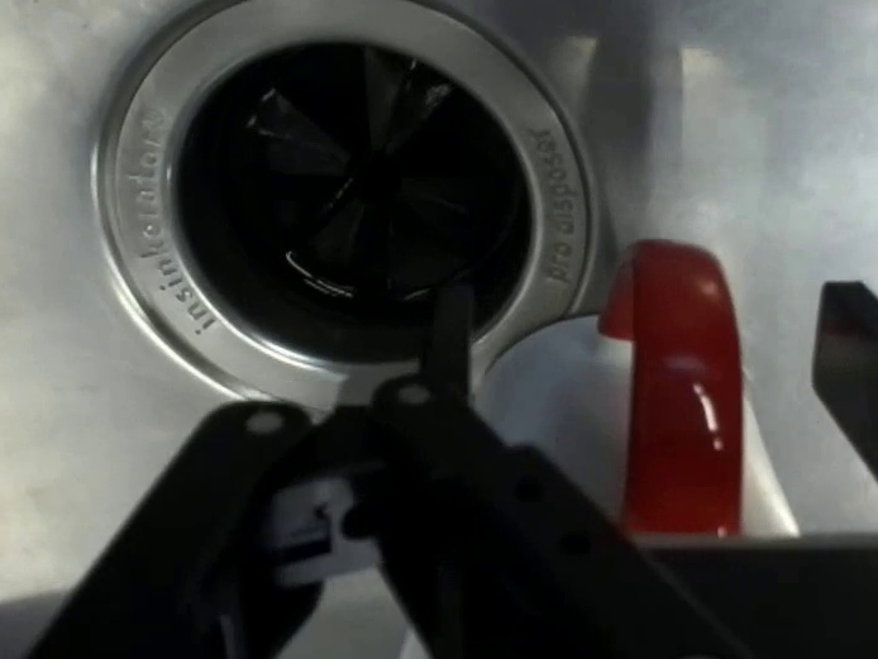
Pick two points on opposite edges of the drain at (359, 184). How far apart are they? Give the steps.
True size ≈ 11.4 cm
Edges: (112, 251), (564, 130)
Apparent size = √((564 - 112)² + (251 - 130)²) = 468 px
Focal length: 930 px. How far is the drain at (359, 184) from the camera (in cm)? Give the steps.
Distance from the camera = focal length × true size / apparent size = 930 × 11.4 / 468 = 22.7 cm
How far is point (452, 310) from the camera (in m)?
0.147
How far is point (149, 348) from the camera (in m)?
0.240
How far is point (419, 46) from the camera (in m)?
0.200
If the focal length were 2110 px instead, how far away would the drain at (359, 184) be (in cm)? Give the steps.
Distance from the camera = focal length × true size / apparent size = 2110 × 11.4 / 468 = 51.4 cm
